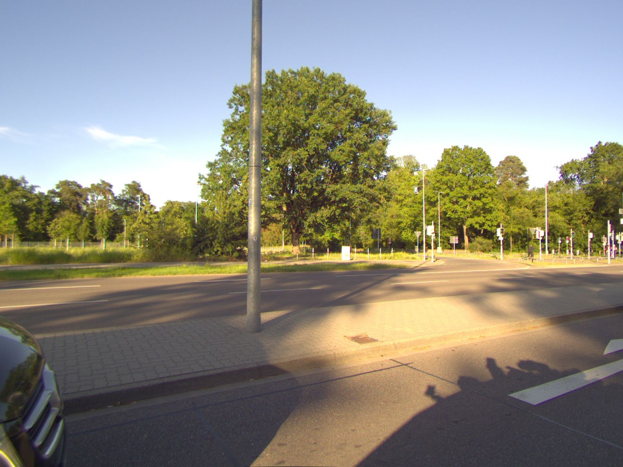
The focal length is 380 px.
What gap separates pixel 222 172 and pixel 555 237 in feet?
204

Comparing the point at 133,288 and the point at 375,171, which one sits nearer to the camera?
the point at 133,288

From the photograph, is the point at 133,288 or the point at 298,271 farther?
the point at 298,271

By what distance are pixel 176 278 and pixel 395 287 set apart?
291 inches

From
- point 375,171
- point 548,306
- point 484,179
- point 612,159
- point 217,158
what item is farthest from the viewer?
point 484,179

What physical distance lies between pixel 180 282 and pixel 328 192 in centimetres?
3138

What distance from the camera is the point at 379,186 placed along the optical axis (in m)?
40.1

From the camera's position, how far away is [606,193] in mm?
79410

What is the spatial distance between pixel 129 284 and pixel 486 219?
76213 millimetres

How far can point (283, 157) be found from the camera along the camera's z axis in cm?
3649

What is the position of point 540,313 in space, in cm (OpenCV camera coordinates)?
(428, 144, 739)

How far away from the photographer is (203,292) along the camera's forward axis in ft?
32.2

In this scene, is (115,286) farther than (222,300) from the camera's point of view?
Yes

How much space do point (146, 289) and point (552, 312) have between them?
30.9 feet

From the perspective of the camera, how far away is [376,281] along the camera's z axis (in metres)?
13.2

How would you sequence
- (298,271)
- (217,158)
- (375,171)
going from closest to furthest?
(298,271) → (375,171) → (217,158)

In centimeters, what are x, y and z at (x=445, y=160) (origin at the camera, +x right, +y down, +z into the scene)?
(2700, -1427, 7916)

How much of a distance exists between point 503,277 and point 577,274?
492cm

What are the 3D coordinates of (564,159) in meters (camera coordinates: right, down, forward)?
(51.93, -14.69, 81.73)

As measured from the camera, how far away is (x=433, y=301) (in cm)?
814

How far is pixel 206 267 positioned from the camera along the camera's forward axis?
56.6 feet

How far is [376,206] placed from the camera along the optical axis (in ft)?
131

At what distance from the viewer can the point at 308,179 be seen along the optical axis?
36.5 meters
